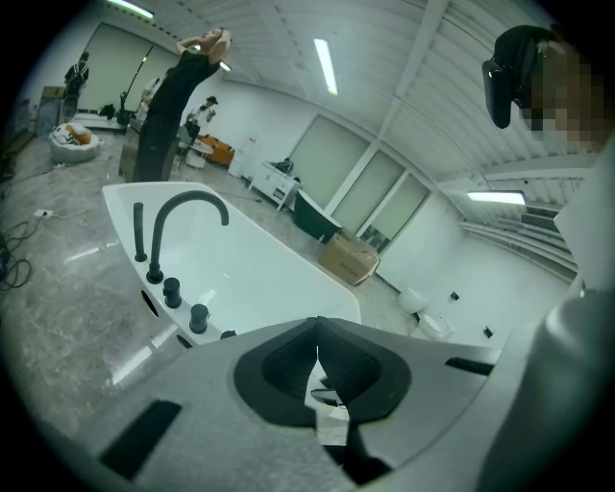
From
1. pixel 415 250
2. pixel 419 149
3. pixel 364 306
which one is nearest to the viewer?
pixel 364 306

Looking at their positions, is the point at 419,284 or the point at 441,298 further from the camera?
the point at 419,284

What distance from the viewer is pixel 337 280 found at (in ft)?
7.343

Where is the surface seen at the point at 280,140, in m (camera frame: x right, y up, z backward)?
(-0.882, 2.746, -3.262)

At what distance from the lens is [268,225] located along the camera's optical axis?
2359 millimetres

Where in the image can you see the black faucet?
[159,231]

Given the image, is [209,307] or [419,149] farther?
[419,149]

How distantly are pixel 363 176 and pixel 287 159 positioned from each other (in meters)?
1.869

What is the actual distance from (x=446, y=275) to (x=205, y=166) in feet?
21.330

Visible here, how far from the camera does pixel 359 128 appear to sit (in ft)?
9.391

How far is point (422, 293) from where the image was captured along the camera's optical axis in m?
2.998

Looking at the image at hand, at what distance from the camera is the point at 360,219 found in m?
3.502

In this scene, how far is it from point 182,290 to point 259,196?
10.100 feet

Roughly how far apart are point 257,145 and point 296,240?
3.013 metres

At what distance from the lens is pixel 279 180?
3.053 metres

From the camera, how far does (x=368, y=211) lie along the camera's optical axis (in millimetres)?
3411

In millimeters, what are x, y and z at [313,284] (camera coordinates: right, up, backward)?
(-1, -257, -930)

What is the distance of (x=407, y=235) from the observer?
129.03 inches
